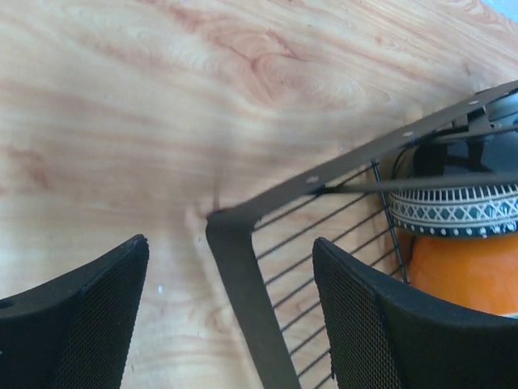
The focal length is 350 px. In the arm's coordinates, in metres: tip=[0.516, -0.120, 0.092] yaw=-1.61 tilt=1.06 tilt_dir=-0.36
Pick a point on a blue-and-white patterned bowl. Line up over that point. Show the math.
Blue-and-white patterned bowl: pixel (495, 210)
Spot straight below the gripper: (169, 237)
Gap right in the image ≈ 0.180 m
Gap up in the image ≈ 0.021 m
Image right, in the arm's axes = (cos(yaw), sin(yaw)) = (cos(-1.61), sin(-1.61)) = (-0.039, -0.999)
Image up, in the arm's axes = (-sin(yaw), cos(yaw)) = (0.999, -0.039)
Move = gap right * image right + gap up * image up = 0.180 * (-0.039, -0.999) + 0.021 * (0.999, -0.039) = (0.014, -0.181) m
Target = tip + move = (0.516, -0.120) + (0.014, -0.181) = (0.530, -0.301) m
Length of the move = sqrt(0.014^2 + (-0.181)^2) = 0.182 m
Lined up before moving (within 0.02 m)? 0.182 >= 0.02, so no
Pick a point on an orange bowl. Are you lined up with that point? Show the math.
Orange bowl: pixel (498, 275)
Spot straight below the gripper: (169, 237)
Gap right in the image ≈ 0.196 m
Gap up in the image ≈ -0.021 m
Image right, in the arm's axes = (cos(yaw), sin(yaw)) = (cos(-1.61), sin(-1.61)) = (-0.039, -0.999)
Image up, in the arm's axes = (-sin(yaw), cos(yaw)) = (0.999, -0.039)
Move = gap right * image right + gap up * image up = 0.196 * (-0.039, -0.999) + (-0.021) * (0.999, -0.039) = (-0.029, -0.195) m
Target = tip + move = (0.516, -0.120) + (-0.029, -0.195) = (0.487, -0.315) m
Length of the move = sqrt((-0.029)^2 + (-0.195)^2) = 0.197 m
Lined up (within 0.02 m)? 0.197 >= 0.02, so no
